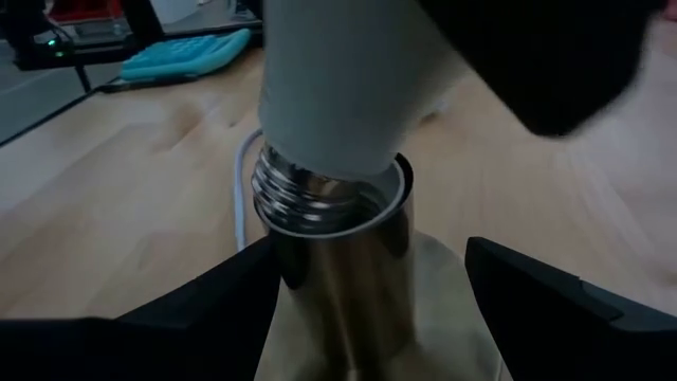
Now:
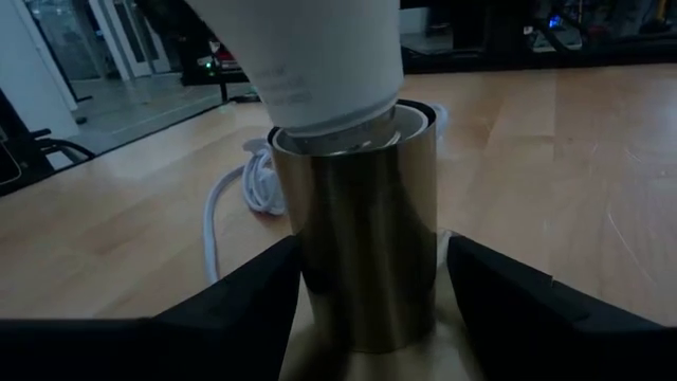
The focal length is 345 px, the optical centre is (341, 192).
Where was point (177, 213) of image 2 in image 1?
[74, 250]
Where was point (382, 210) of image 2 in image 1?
moved
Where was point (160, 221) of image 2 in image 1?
[55, 265]
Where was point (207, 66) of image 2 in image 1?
[51, 43]
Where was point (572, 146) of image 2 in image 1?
[452, 118]
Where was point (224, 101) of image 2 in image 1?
[88, 91]
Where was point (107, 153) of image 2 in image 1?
out of view
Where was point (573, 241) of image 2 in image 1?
[463, 214]
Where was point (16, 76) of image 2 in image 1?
out of view
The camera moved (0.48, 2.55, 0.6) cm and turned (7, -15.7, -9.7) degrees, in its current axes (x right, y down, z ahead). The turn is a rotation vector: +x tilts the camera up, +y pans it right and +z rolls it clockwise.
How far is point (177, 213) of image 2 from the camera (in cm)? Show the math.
In image 1: (74, 250)
Lens distortion: small
With the camera's turn undone = (74, 250) rotated by (-7, 15.7, 9.7) degrees = (190, 249)
Disparity in y = 249 - 213 = 36 px
Pixels from centre = 249 - 192 = 57 px
Depth = (focal length * move down - pixels from centre * move ahead) / disparity = (345 * 2.55 - 57 * 0.6) / 36 = (879.75 - 34.2) / 36 = 845.55 / 36 = 23.5 cm
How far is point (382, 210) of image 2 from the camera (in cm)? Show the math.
In image 1: it moved, so can't triangulate
Estimated depth ≈ 8.3 cm
